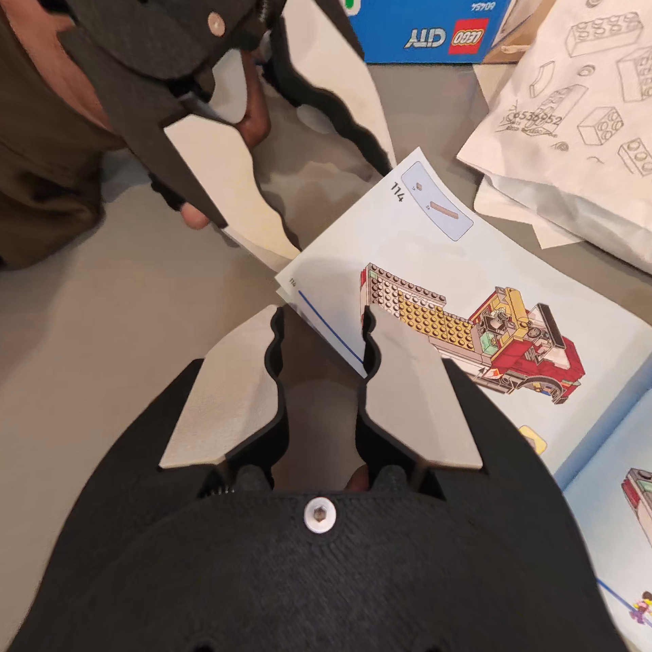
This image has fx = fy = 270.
(1) Guess how far pixel (39, 74) is from the lens. Report lengths in centimetres.
Solution: 13.0
(2) Please tell me the depth of pixel (338, 71) as seen from the camera. Report lengths in centimetres.
Solution: 12.9
(3) How much distance separates the camera from pixel (431, 69)? Report lengths in centimetres.
Solution: 20.6
(4) How much more distant than pixel (606, 188) is pixel (44, 453)? Report lengths in centimetres.
Solution: 4.1
(5) Based on this photo, what's the distance between pixel (606, 188) and pixel (338, 71)? Report lengths in centimetres.
Solution: 14.4
